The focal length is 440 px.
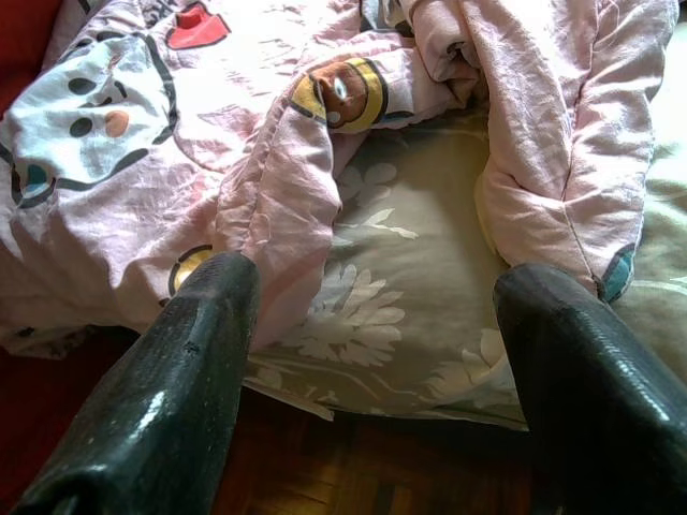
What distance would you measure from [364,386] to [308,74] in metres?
0.247

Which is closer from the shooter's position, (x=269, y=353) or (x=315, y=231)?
(x=315, y=231)

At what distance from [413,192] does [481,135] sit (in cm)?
6.9

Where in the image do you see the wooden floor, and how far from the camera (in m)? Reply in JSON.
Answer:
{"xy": [353, 473], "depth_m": 0.654}

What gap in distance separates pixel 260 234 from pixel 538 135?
0.578 feet

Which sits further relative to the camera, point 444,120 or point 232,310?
point 444,120

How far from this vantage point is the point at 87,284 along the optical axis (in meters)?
0.352

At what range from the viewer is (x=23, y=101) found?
0.403m

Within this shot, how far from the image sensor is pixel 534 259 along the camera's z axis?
0.251 m

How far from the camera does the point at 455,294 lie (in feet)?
0.936

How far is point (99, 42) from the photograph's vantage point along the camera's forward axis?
43.9cm

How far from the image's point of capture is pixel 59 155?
37.4 centimetres

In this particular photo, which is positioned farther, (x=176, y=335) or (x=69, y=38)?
(x=69, y=38)

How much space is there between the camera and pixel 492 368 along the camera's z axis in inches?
11.20

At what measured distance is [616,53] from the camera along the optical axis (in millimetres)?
265

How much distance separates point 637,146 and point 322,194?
7.55 inches

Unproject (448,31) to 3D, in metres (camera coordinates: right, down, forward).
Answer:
(0.069, -0.148, 0.284)

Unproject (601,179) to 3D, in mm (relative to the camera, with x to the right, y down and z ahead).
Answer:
(147, -43, 244)
